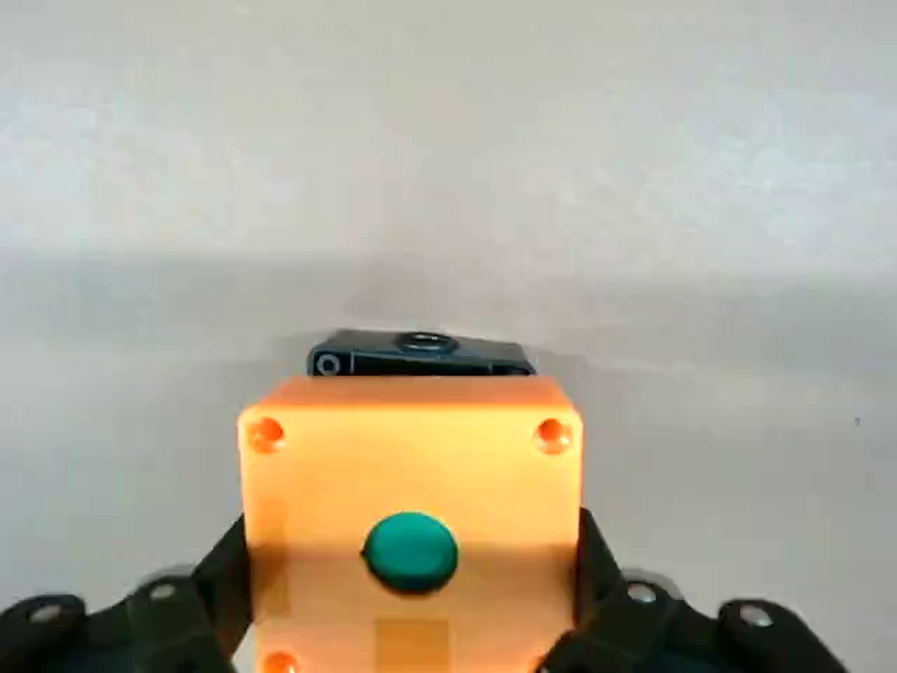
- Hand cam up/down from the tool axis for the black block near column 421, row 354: Up
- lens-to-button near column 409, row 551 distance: 12.6cm
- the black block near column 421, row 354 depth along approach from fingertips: 2.0cm
